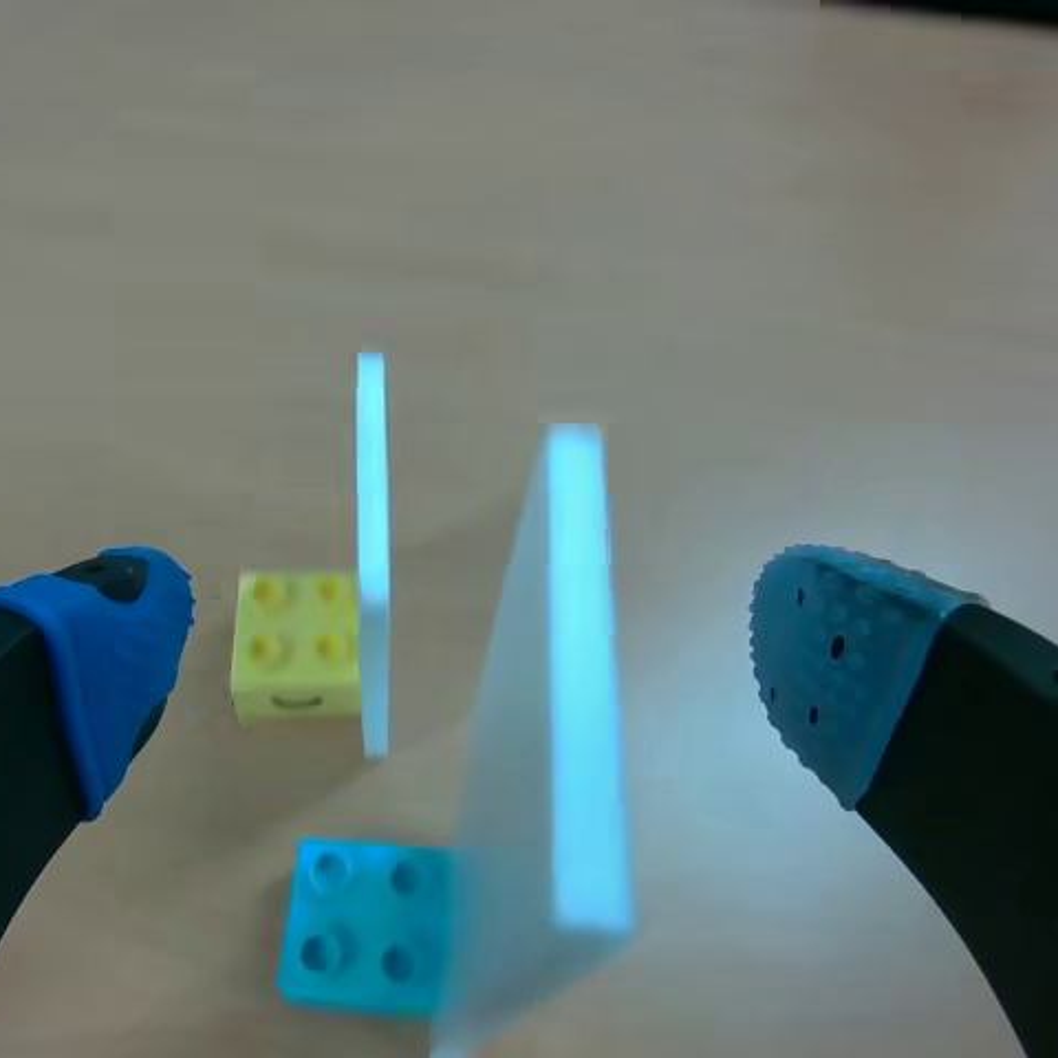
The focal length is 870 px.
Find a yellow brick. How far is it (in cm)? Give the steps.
Pixel: (296, 618)
Edge pixels: (296, 571), (296, 715)
Apparent span = 715 - 571 = 144 px
Actual span: about 3.3 cm
Distance from the camera = focal length * actual span / apparent span = 870 * 3.3 / 144 = 19.9 cm
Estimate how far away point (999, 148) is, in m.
0.37
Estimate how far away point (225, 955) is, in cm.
18.4
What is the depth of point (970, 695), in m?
0.08
